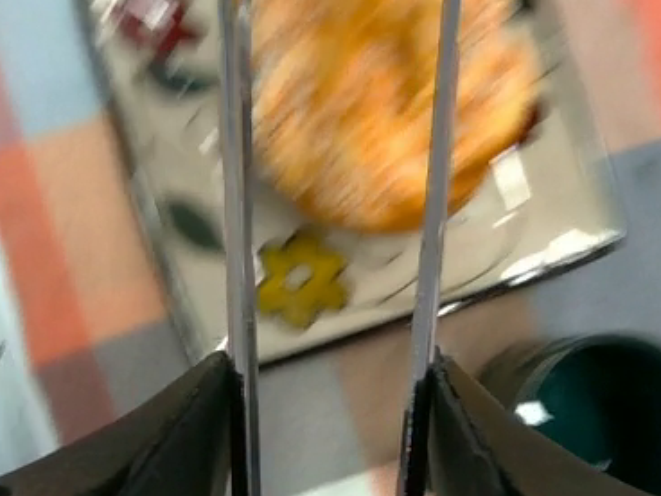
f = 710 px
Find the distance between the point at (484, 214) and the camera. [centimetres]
34.1 centimetres from the camera.
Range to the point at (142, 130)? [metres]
Its depth is about 0.335 metres.
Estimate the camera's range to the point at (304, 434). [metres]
Looks like 0.332 metres.
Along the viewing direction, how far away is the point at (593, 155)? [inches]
Maybe 13.4 inches.
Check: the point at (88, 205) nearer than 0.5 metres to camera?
yep
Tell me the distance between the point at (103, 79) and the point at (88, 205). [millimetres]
It comes to 61 millimetres.
